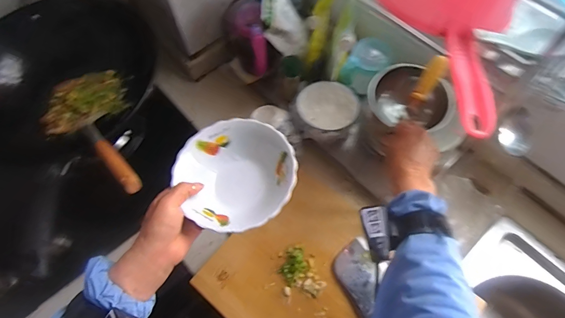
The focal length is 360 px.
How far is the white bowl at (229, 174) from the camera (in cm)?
45.7
